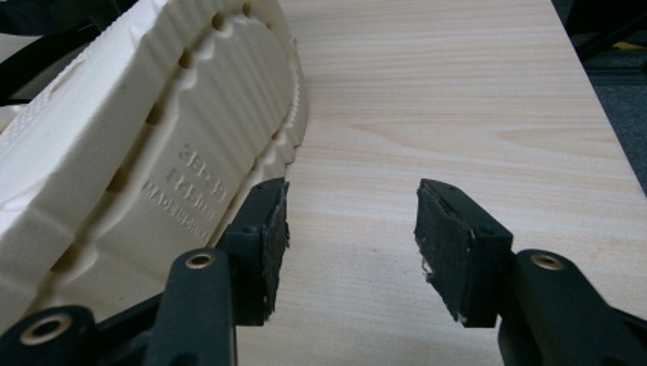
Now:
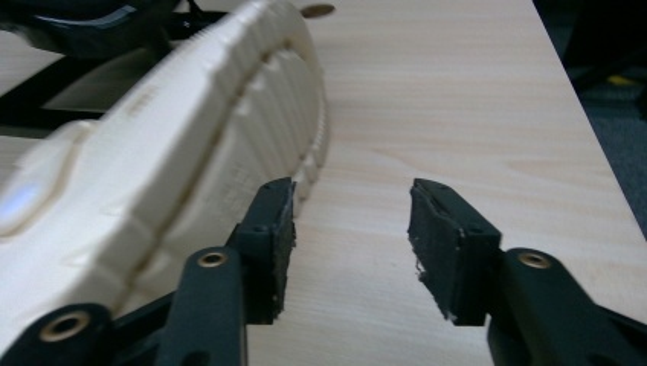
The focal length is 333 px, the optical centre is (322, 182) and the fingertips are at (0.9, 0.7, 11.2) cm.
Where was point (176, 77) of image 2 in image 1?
[102, 46]
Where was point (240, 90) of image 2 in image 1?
[184, 61]
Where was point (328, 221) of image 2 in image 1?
[304, 205]
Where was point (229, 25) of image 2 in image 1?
out of view
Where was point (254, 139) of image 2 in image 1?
[207, 117]
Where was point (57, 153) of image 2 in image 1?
out of view
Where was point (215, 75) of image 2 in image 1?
[144, 40]
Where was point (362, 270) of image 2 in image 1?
[340, 257]
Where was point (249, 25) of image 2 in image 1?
out of view
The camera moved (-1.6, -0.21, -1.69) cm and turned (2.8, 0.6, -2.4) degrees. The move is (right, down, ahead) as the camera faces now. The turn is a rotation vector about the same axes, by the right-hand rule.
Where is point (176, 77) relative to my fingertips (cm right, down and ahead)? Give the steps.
Match in image 1: (102, 46)
Lens distortion: small
Without the rotation = (102, 46) rotated by (-2.8, -0.6, 2.4) degrees = (107, 55)
Parallax in x = 107 - 176 = -69 px
Pixels from centre = 107 - 322 = -215 px
Depth = (focal length * move right - pixels from centre * move ahead) / parallax = (333 * (-1.6) - (-215) * (-1.69)) / (-69) = (-532.8 - 363.35) / (-69) = -896.15 / (-69) = 13.0 cm
Right of the camera = (x - centre x) * depth / focal length = (176 - 322) * 13.0 / 333 = -5.7 cm
Down from the camera = (y - centre y) * depth / focal length = (77 - 182) * 13.0 / 333 = -4.1 cm
From the fingertips = (right, down, depth) - fingertips = (-5.7, -4.1, 13.0) - (0.9, 0.7, 11.2) = (-6.6, -4.8, 1.8) cm
Between the fingers? no
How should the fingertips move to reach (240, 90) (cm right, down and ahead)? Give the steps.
Match in image 1: (184, 61)
Lens distortion: small
Without the rotation = (184, 61) rotated by (-2.8, -0.6, 2.4) degrees = (187, 73)
Parallax in x = 187 - 240 = -53 px
Pixels from centre = 187 - 322 = -135 px
Depth = (focal length * move right - pixels from centre * move ahead) / parallax = (333 * (-1.6) - (-135) * (-1.69)) / (-53) = (-532.8 - 228.15) / (-53) = -760.95 / (-53) = 14.4 cm
Right of the camera = (x - centre x) * depth / focal length = (240 - 322) * 14.4 / 333 = -3.5 cm
Down from the camera = (y - centre y) * depth / focal length = (90 - 182) * 14.4 / 333 = -4.0 cm
From the fingertips = (right, down, depth) - fingertips = (-3.5, -4.0, 14.4) - (0.9, 0.7, 11.2) = (-4.4, -4.7, 3.2) cm
Between the fingers? no
